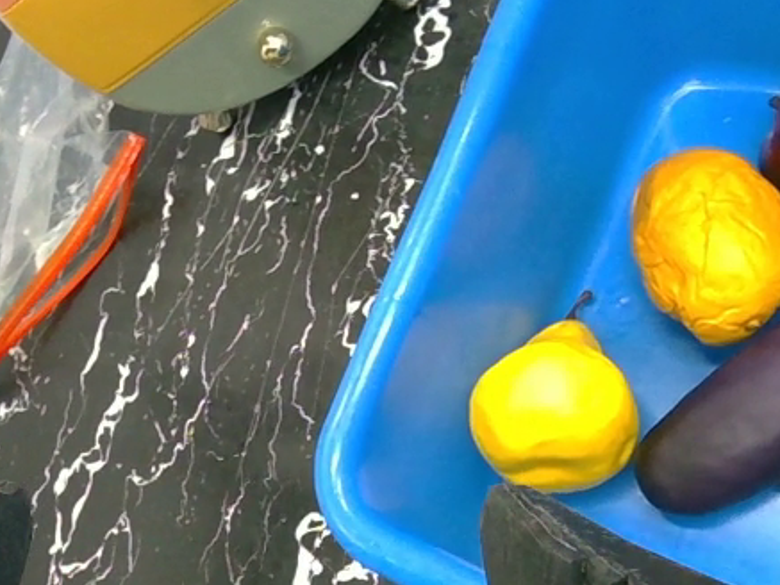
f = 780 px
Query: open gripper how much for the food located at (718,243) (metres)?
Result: It measures about 0.079 metres.
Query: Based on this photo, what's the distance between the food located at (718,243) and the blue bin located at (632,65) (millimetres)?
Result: Looks like 115 millimetres.
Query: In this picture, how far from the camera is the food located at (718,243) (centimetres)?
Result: Approximately 30.9 centimetres.
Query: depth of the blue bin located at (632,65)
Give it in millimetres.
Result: About 368 millimetres.
